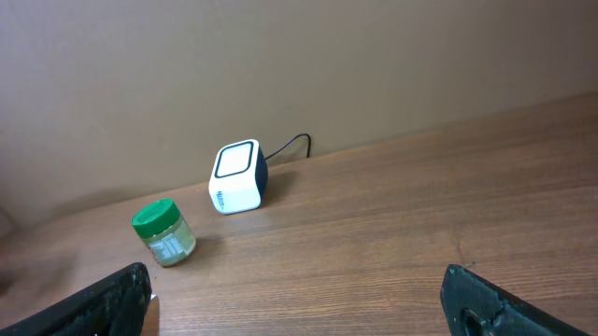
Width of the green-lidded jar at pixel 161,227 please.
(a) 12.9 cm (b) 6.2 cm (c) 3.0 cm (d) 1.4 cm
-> b
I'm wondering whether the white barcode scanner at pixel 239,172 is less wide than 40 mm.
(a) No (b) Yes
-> a
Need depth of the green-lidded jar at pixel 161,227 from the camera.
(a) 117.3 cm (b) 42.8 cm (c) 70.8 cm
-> b
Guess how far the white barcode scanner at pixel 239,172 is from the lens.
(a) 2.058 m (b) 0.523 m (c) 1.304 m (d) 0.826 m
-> b
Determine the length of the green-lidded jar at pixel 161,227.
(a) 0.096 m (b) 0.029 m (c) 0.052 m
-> a
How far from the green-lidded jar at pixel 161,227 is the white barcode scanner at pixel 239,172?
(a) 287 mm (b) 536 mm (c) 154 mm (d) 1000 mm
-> c
